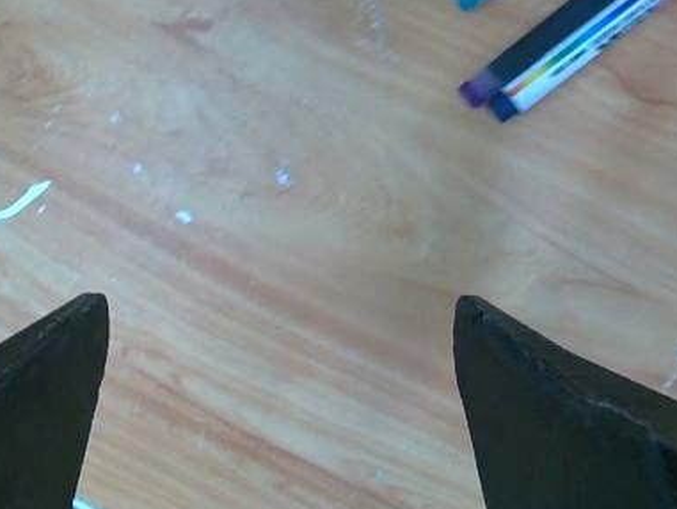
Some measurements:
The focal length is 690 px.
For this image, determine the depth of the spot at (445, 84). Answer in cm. 24.5 centimeters
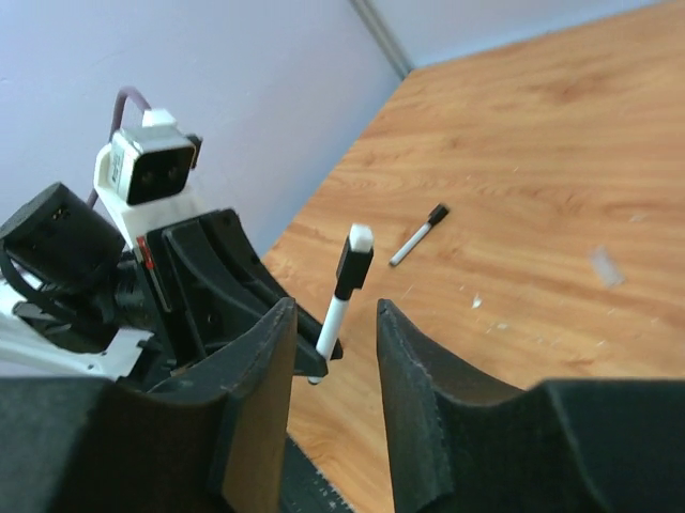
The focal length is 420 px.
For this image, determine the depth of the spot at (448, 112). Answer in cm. 69.9 centimeters
